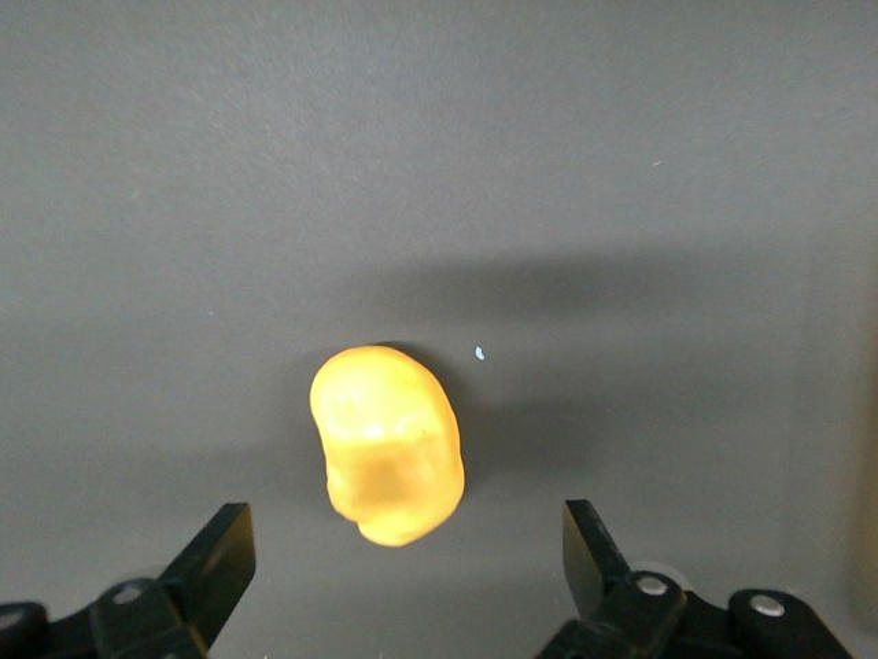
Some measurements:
(1) 8 centimeters of clearance, enough for the potato? (yes/no)
Solution: yes
(2) How long would the potato be if I held it up to a ruler? Use cm. Tell me briefly.
Solution: About 8.8 centimeters, I think.
